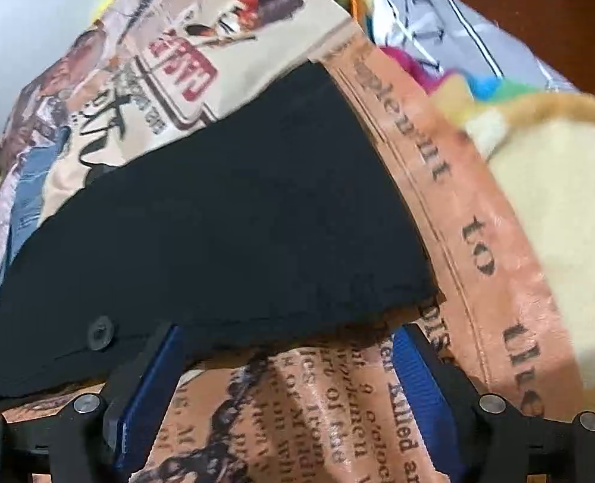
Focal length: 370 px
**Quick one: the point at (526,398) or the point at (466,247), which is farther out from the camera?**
point at (466,247)

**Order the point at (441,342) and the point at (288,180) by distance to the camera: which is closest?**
point at (441,342)

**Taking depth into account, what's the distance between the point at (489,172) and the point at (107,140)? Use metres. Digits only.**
0.329

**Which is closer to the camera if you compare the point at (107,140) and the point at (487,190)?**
point at (487,190)

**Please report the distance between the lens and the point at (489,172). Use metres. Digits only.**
0.133

